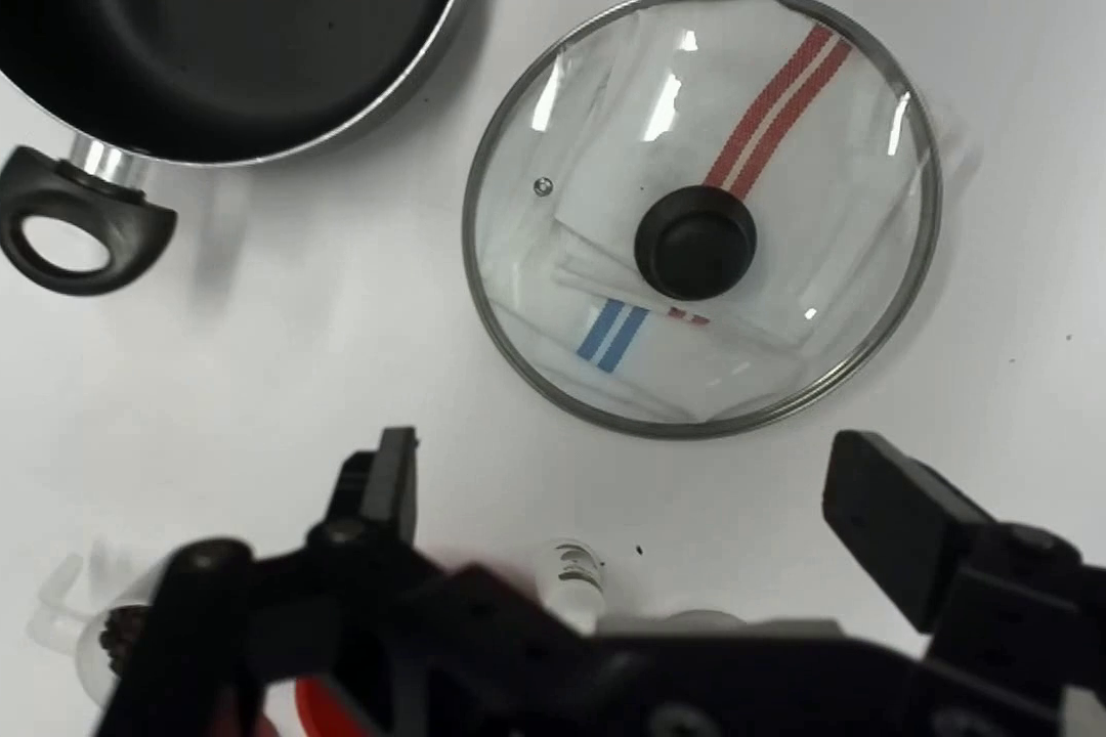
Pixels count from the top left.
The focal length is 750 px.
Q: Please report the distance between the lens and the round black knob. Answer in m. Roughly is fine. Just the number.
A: 0.38
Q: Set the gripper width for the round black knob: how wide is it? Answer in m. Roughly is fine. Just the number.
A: 0.06
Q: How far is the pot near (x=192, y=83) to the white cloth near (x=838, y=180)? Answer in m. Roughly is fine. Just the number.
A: 0.37
